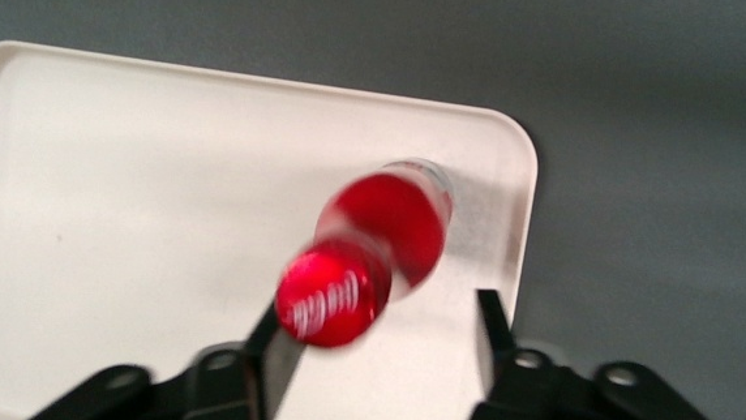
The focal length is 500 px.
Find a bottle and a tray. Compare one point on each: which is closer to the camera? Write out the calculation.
Bottle: at (347, 283), depth ≈ 12.1 cm
Tray: at (159, 189), depth ≈ 33.3 cm
Compare the depths: 12.1 < 33.3
Closer to the camera: bottle
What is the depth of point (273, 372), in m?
0.121
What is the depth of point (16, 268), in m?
0.347
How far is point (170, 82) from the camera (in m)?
0.330
